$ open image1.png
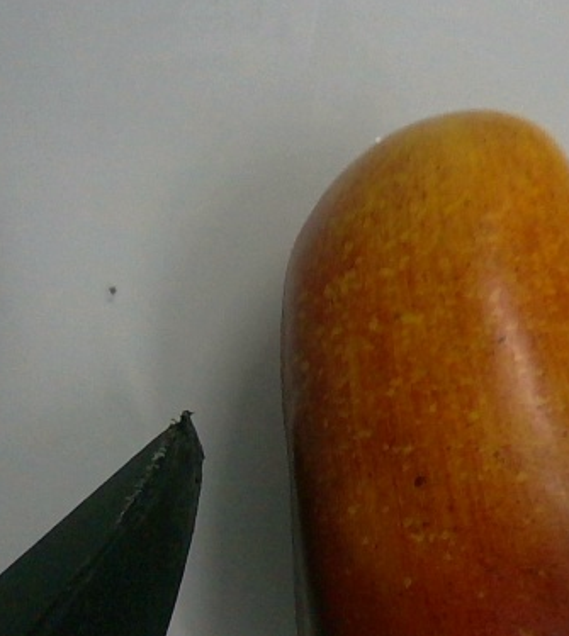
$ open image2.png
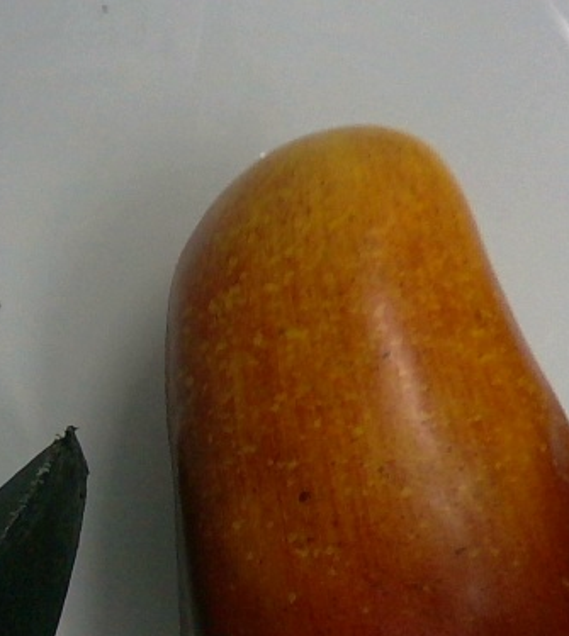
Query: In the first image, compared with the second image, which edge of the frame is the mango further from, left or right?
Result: Left
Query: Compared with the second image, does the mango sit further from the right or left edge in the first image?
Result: Left
